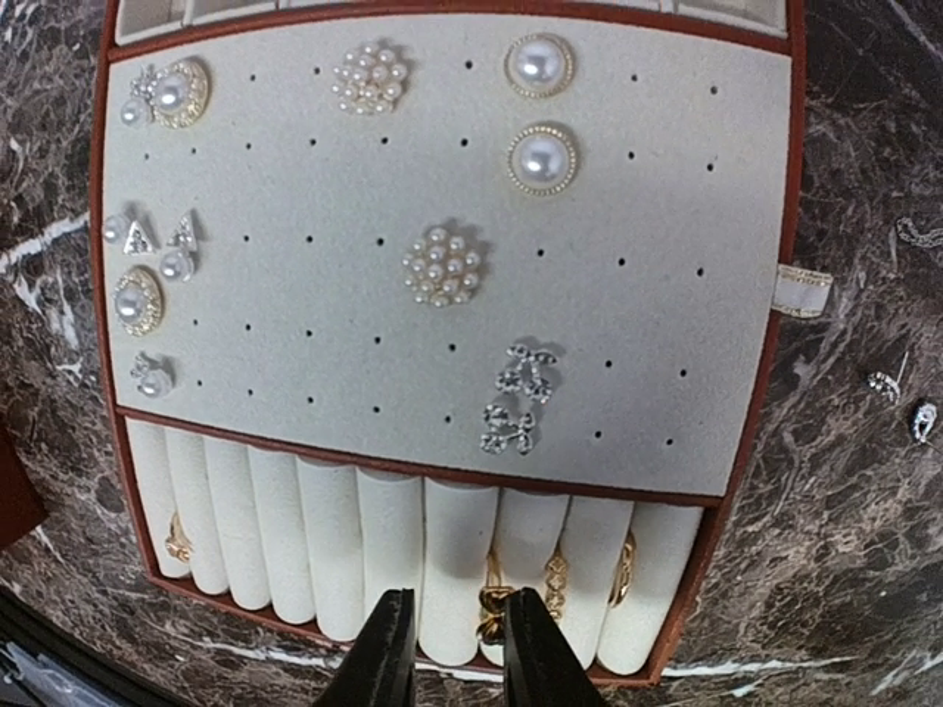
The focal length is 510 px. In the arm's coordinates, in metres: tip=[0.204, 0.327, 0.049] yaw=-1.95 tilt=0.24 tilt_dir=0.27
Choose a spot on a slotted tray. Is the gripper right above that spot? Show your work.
Slotted tray: at (663, 295)
Where the gripper would land: (468, 567)
Gap right in the picture: about 0.035 m
Gap up in the picture: about 0.063 m
Picture right, in the arm's axes = (cos(yaw), sin(yaw)) = (cos(-1.95), sin(-1.95)) = (-0.370, -0.929)
Picture up, in the arm's axes = (-sin(yaw), cos(yaw)) = (0.929, -0.370)
Move = gap right * picture right + gap up * picture up = 0.035 * (-0.370, -0.929) + 0.063 * (0.929, -0.370) = (0.046, -0.056) m
Target = tip + move = (0.204, 0.327) + (0.046, -0.056) = (0.250, 0.271) m
Length of the move = sqrt(0.046^2 + (-0.056)^2) = 0.072 m
Lined up (within 0.02 m)? 0.072 >= 0.02, so no
